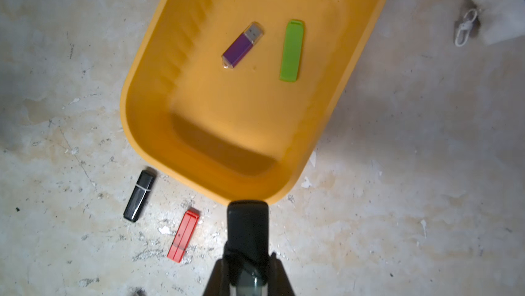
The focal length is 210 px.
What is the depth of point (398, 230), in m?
0.229
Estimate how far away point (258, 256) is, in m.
0.080
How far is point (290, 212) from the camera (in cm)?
23.4
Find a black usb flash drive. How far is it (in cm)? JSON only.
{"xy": [247, 228], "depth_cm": 8.1}
